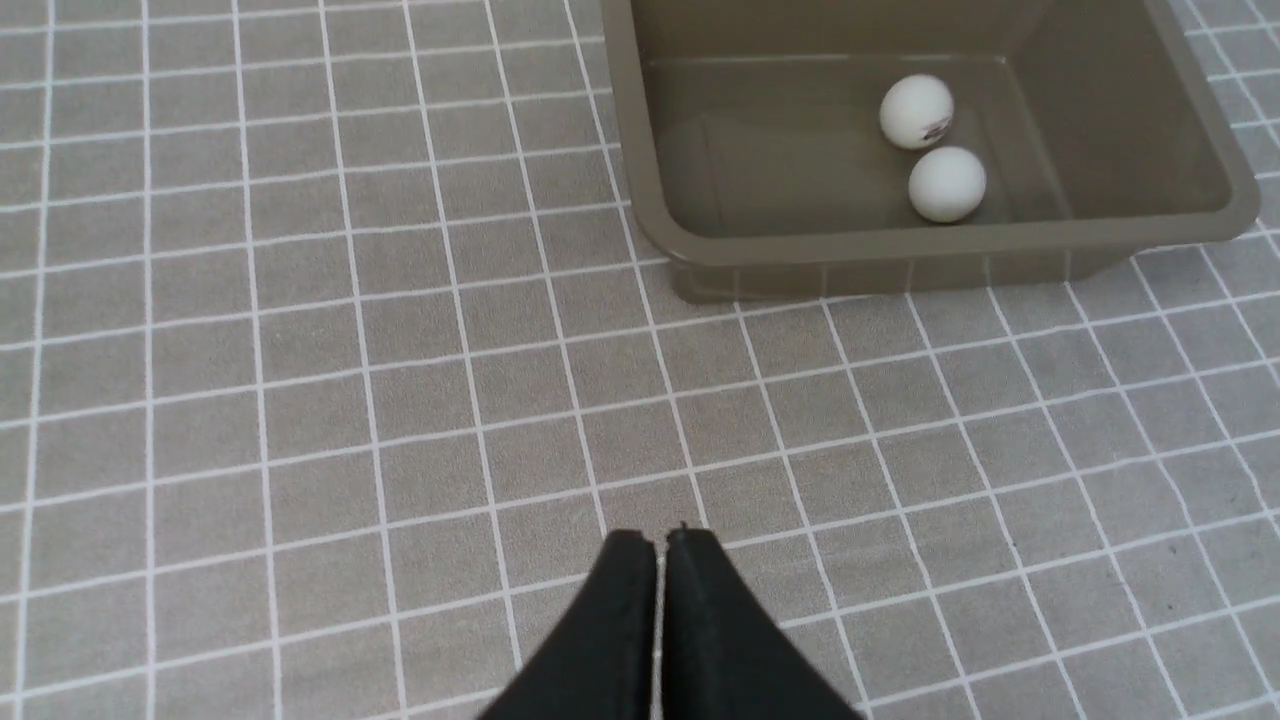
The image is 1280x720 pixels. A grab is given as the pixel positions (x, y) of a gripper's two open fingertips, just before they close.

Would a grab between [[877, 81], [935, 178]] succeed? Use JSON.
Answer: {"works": false, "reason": "blocked"}

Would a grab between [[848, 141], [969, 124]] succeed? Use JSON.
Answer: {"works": true}

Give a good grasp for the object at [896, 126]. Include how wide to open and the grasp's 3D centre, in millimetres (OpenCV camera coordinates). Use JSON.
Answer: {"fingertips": [[861, 105], [954, 152]], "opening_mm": 61, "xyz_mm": [155, -143, 533]}

